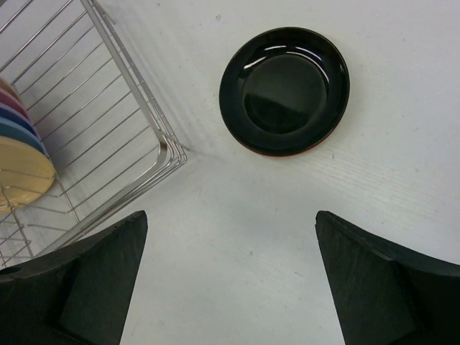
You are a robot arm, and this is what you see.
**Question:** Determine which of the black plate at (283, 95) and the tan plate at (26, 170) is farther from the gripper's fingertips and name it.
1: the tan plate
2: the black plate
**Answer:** 1

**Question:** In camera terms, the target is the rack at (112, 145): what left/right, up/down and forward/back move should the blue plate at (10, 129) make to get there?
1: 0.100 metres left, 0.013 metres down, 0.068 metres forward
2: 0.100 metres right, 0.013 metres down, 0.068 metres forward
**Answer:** 2

